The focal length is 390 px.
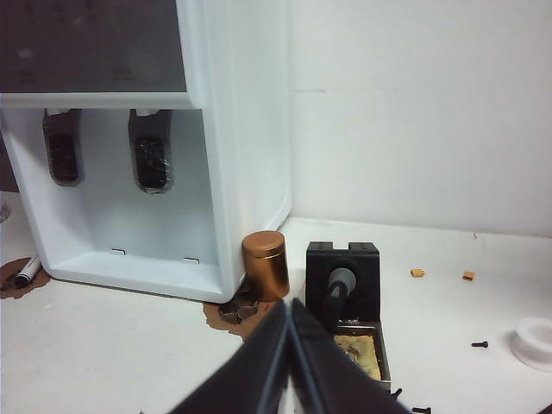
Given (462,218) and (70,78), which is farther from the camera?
(462,218)

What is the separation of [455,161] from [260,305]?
329 millimetres

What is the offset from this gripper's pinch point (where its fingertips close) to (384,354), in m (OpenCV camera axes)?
(0.095, 0.086, 0.233)

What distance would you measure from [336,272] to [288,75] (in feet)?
0.997

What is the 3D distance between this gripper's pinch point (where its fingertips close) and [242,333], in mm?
304

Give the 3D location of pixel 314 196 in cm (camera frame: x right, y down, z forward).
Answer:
(5.2, -1.6, 61.3)

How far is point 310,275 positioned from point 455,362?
145 millimetres

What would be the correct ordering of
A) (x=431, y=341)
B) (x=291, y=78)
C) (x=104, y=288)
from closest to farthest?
(x=431, y=341) → (x=104, y=288) → (x=291, y=78)

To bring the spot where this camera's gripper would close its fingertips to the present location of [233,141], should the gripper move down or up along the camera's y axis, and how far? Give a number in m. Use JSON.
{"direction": "up", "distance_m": 0.100}

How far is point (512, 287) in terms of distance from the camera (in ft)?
1.426

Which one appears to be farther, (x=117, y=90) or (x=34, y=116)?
(x=34, y=116)

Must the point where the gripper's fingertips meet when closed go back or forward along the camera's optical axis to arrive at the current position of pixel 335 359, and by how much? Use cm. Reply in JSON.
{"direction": "back", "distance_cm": 2.5}

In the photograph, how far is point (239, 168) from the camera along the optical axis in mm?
401

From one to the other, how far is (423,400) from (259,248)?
0.199 m

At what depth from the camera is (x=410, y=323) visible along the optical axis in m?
0.387

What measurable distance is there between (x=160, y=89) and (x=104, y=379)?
249 mm

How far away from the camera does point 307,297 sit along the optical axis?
380 millimetres

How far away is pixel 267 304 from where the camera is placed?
429 mm

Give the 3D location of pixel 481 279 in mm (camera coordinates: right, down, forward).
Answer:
(230, 84, 451)

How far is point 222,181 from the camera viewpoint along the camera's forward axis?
36.7cm

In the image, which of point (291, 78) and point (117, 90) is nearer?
point (117, 90)

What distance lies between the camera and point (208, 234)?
44.4 cm

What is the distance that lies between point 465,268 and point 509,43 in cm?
27.4

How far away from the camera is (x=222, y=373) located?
7.1cm

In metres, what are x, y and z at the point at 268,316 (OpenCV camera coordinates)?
(-0.003, 0.026, 0.091)

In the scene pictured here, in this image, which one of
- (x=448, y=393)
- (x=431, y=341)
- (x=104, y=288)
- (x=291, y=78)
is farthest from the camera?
(x=291, y=78)

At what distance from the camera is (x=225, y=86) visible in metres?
0.355
